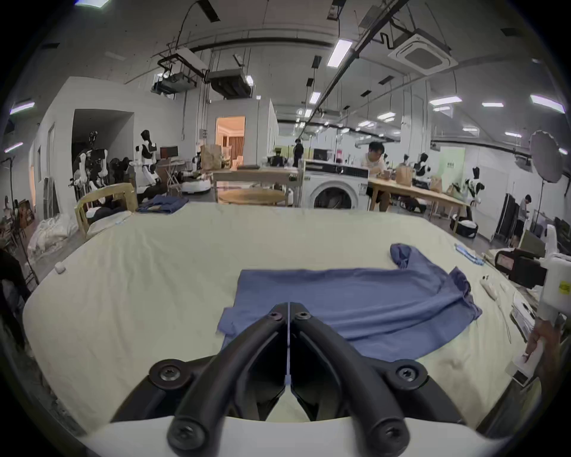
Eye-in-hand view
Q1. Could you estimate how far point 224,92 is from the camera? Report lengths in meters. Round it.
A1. 4.07 m

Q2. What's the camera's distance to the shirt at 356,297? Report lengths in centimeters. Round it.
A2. 34 cm

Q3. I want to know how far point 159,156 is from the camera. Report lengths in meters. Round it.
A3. 3.79 m

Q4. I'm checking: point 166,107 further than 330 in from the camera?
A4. no

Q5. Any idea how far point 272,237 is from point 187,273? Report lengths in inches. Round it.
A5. 12 in

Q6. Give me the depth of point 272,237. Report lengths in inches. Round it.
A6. 24 in

